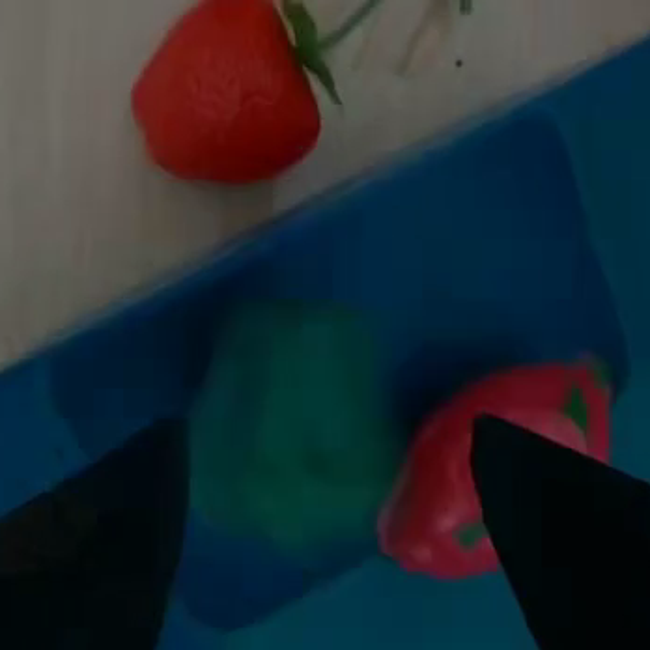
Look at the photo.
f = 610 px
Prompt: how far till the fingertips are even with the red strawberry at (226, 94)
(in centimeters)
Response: 3.7 centimeters

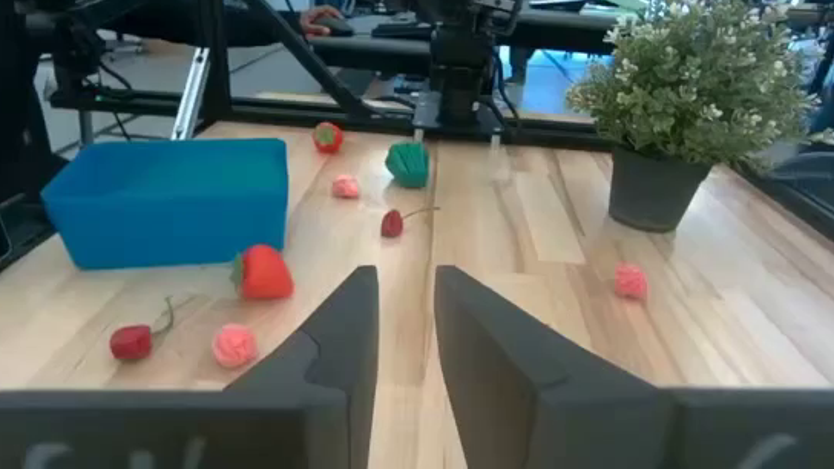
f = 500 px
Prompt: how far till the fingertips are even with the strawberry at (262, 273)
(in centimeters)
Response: 21.8 centimeters

